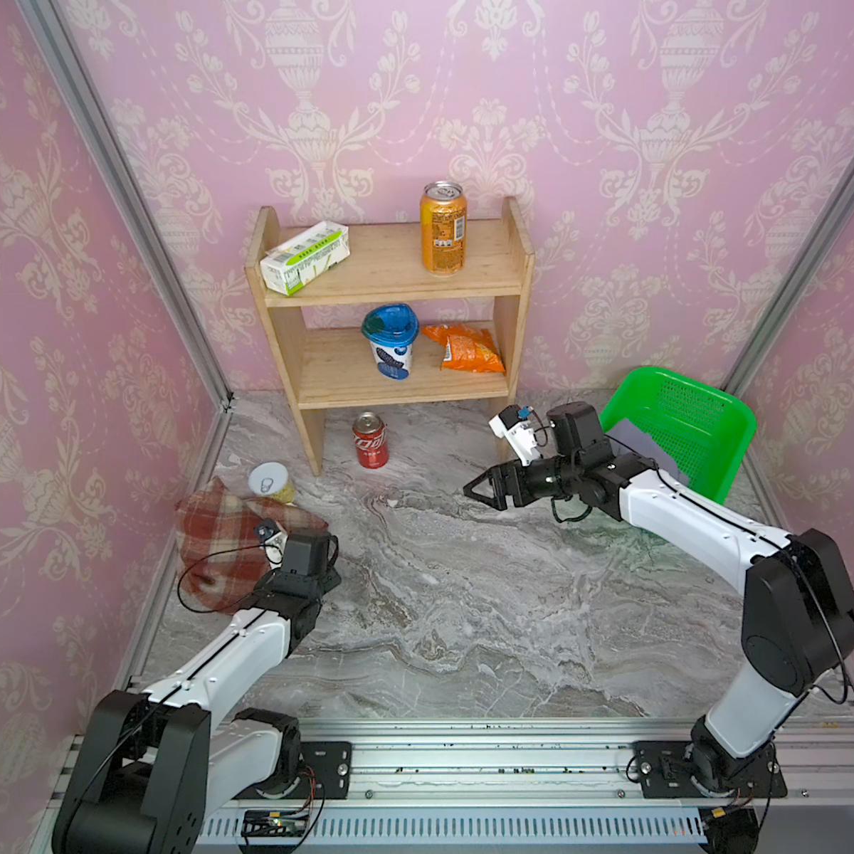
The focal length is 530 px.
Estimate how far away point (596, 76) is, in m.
0.768
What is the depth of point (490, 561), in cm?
96.3
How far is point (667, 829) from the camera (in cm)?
71.6
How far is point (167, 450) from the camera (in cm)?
104.5
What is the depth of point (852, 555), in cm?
90.5
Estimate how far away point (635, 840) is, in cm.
70.7
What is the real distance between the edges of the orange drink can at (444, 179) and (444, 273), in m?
0.122
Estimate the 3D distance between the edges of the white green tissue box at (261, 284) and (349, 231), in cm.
15.3
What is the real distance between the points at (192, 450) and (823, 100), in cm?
128.3
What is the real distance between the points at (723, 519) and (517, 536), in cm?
48.6
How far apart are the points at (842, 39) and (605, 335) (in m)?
0.559
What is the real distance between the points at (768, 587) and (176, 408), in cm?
105.4
